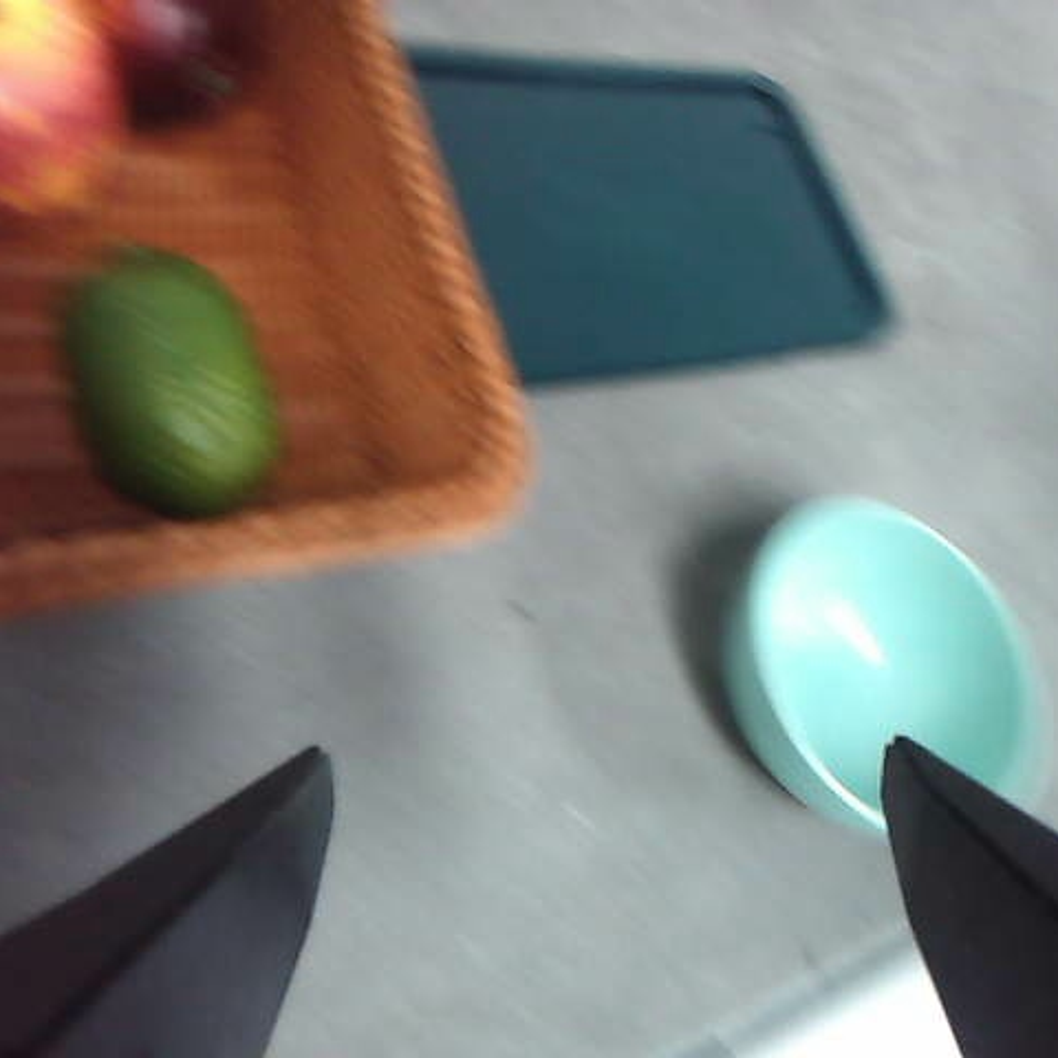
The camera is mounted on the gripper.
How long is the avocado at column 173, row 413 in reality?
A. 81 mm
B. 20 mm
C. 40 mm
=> A
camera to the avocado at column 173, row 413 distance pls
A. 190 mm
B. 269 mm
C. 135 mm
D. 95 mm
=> B
